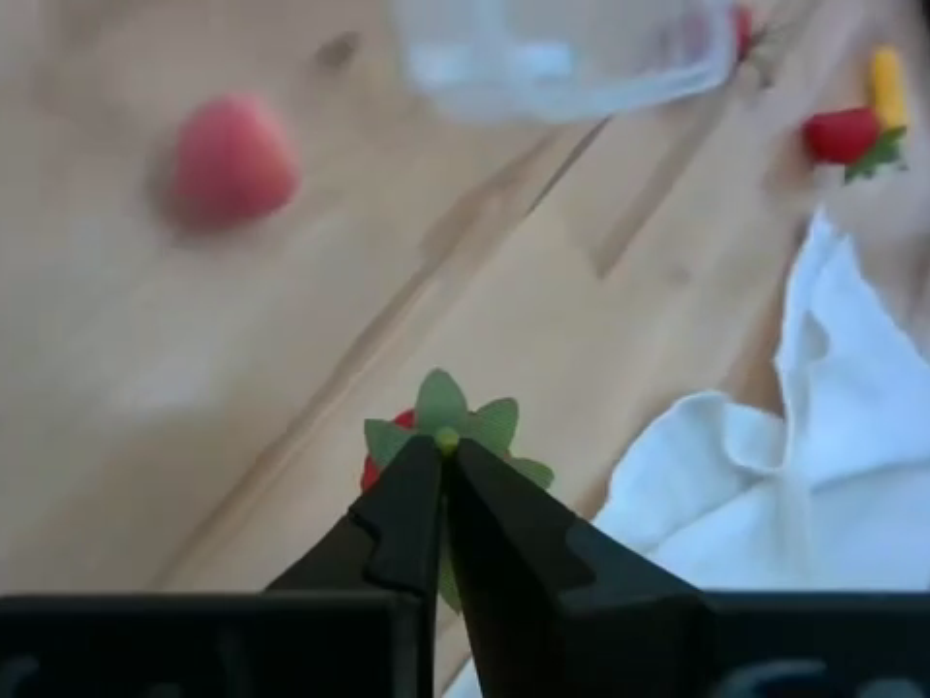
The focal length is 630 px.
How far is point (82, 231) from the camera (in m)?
0.153
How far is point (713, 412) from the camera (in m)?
0.258
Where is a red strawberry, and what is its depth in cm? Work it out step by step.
Pixel: (841, 132)
Edge pixels: (838, 111), (846, 162)
Size in pixels = sqrt((846 - 838)^2 + (162 - 111)^2) = 52 px
Physical size: about 2.7 cm
Distance from the camera = focal length * physical size / size in pixels = 630 * 2.7 / 52 = 32.7 cm
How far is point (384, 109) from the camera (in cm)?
20.2
